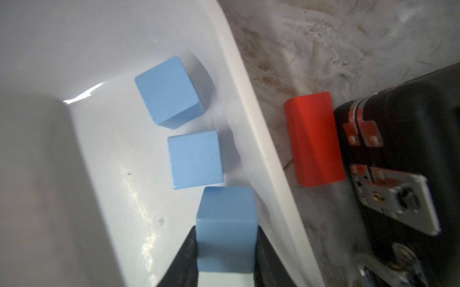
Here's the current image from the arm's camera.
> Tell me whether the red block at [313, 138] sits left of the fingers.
No
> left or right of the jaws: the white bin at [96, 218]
With the gripper as reference, the white bin at [96, 218] sits to the left.
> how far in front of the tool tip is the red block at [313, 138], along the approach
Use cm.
Measured along the approach axis, the fingertips are short of the red block at [313, 138] by 4.1 cm.
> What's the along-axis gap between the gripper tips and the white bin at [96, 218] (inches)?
The axial distance from the jaws to the white bin at [96, 218] is 0.8 in.
